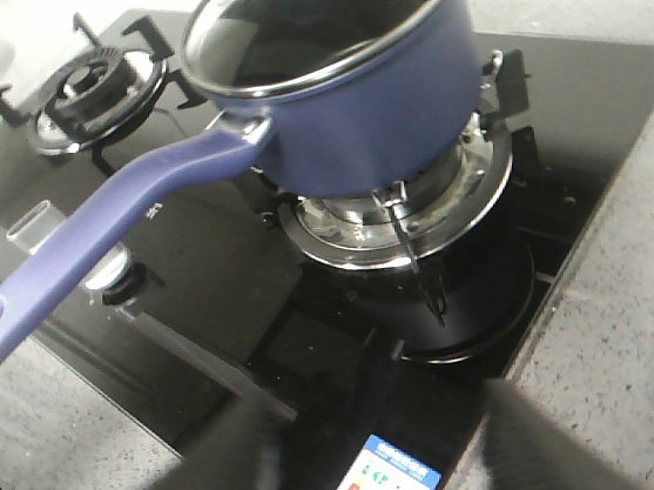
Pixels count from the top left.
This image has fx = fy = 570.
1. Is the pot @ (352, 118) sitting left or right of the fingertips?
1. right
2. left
2
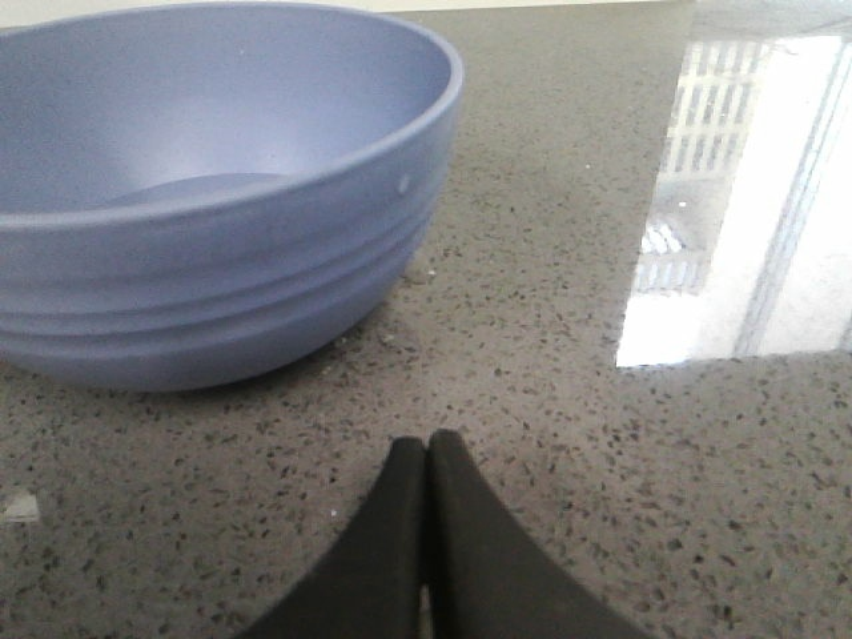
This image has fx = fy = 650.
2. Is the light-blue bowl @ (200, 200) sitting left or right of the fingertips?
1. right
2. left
2
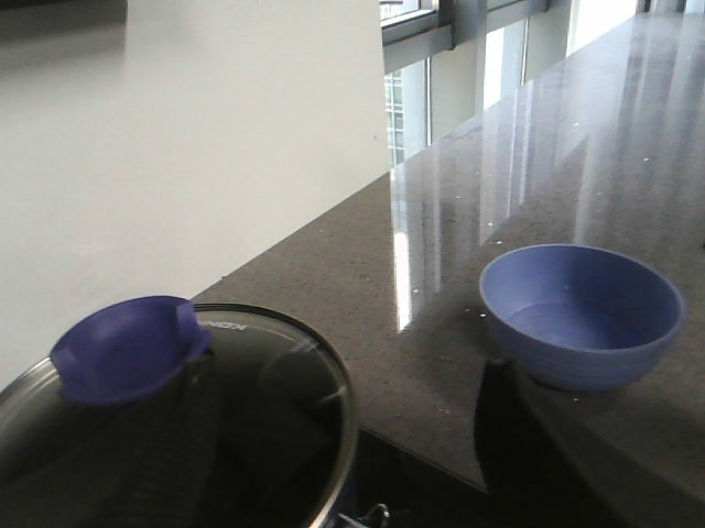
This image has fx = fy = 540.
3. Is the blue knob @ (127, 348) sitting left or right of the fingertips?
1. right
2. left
2
